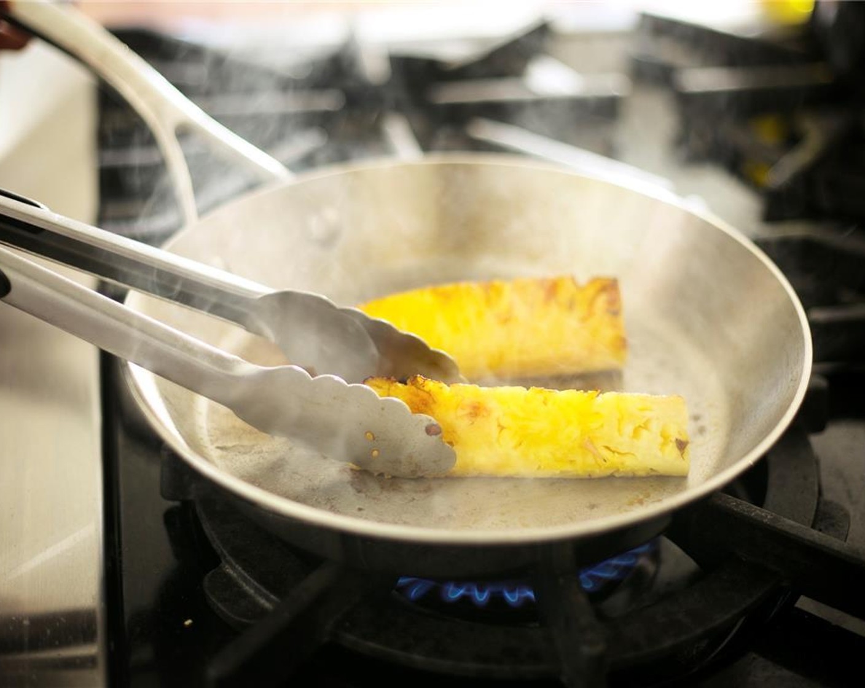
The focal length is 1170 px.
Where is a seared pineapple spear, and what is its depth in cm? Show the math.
Pixel: (550, 430)
Opposite edges: (366, 381), (685, 446)
Size in the image = √((685 − 366)² + (446 − 381)²) = 326 px
Real size ≈ 13.3 cm
Distance from the camera = focal length × real size / size in the image = 1170 × 13.3 / 326 = 47.7 cm
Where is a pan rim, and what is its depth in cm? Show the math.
Pixel: (480, 537)
Opposite edges: (153, 427), (812, 349)
Size in the image = √((812 − 153)² + (427 − 349)²) = 664 px
Real size ≈ 22.6 cm
Distance from the camera = focal length × real size / size in the image = 1170 × 22.6 / 664 = 39.8 cm
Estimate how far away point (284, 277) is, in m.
0.621
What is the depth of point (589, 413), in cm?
48.1
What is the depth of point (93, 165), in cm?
69.4
